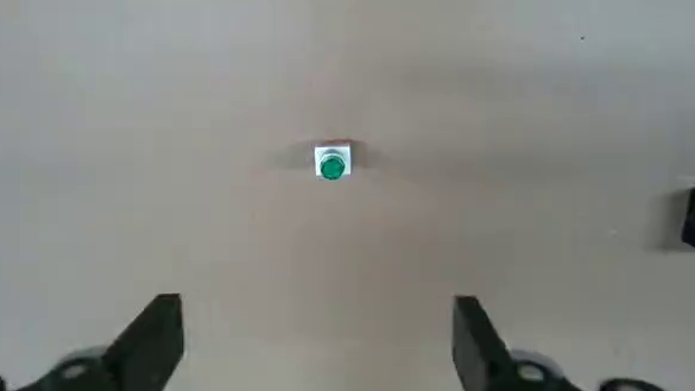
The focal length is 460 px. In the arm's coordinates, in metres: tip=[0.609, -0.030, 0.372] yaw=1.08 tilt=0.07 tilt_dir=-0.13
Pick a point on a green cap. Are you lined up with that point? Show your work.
Green cap: at (334, 165)
Going straight down, the gripper lands at: (335, 134)
Gap right in the picture ≈ 0.000 m
Gap up in the picture ≈ -0.021 m
Picture right, in the arm's axes = (cos(yaw), sin(yaw)) = (cos(1.08), sin(1.08)) = (0.471, 0.882)
Picture up, in the arm's axes = (-sin(yaw), cos(yaw)) = (-0.882, 0.471)
Move = gap right × picture right + gap up × picture up = 0.000 × (0.471, 0.882) + (-0.021) × (-0.882, 0.471) = (0.019, -0.010) m
Goal = tip + move = (0.609, -0.030) + (0.019, -0.010) = (0.628, -0.040) m
Distance to move = √(0.019² + (-0.010)²) = 0.021 m
Lined up (within 0.02 m)? 0.021 ≥ 0.02, so no
